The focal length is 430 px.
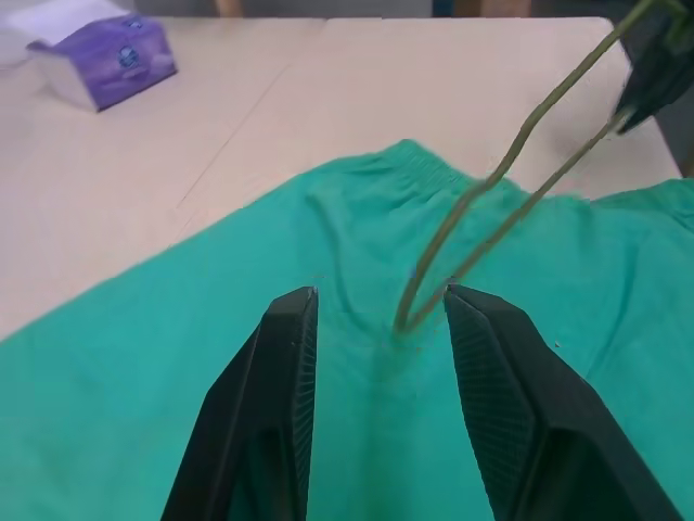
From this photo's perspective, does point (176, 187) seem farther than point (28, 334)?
Yes

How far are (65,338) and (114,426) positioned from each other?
0.07 metres

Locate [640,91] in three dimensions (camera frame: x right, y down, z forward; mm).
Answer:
(181, -106, 259)

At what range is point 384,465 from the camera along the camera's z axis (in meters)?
0.17

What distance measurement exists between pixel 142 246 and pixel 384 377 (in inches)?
7.79

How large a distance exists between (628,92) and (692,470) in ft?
0.71

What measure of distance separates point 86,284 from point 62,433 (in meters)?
0.11

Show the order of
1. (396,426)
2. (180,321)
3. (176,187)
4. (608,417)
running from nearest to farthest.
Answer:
(608,417) < (396,426) < (180,321) < (176,187)

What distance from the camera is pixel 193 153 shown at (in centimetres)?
37.9

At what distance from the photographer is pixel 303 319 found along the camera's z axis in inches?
3.21

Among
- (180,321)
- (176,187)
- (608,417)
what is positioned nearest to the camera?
(608,417)

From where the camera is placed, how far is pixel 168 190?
13.53 inches

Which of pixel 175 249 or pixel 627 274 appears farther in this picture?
pixel 175 249

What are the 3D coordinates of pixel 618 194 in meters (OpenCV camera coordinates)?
(0.180, -0.045, 0.279)

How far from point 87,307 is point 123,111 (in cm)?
28.4

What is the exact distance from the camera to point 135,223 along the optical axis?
1.042 ft

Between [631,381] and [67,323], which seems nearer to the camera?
[631,381]

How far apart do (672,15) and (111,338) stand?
37.2cm

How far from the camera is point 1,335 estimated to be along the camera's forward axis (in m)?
0.25

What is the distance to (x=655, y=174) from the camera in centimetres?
31.6

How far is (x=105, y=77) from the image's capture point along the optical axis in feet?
1.45

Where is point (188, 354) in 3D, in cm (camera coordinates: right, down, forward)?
(-8.4, 4.9, 22.6)

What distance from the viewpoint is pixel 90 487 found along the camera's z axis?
18.1cm
